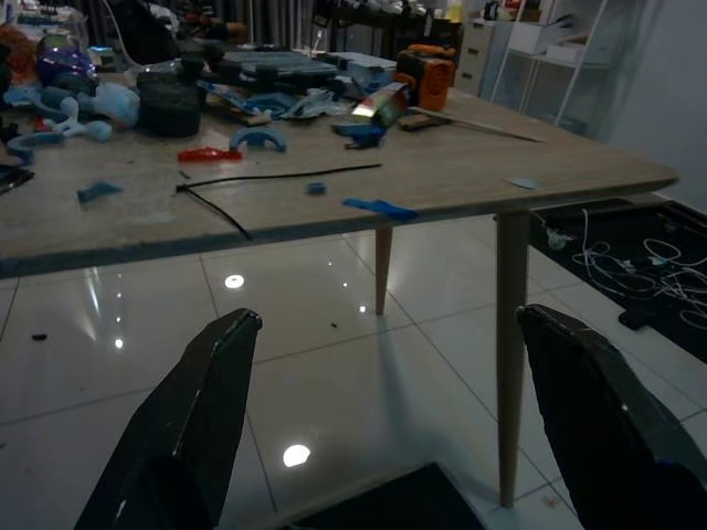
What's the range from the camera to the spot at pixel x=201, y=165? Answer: 47 centimeters.
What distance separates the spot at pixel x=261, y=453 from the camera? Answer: 98 centimeters.
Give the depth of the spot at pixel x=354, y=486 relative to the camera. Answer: 92 centimeters.
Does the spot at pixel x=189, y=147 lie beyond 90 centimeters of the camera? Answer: No.
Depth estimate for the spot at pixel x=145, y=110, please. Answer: 53 centimeters.
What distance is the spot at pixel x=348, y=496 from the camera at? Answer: 90 centimeters.
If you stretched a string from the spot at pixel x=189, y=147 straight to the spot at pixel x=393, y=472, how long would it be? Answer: 77 centimeters.
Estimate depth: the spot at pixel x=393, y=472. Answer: 95 centimeters.
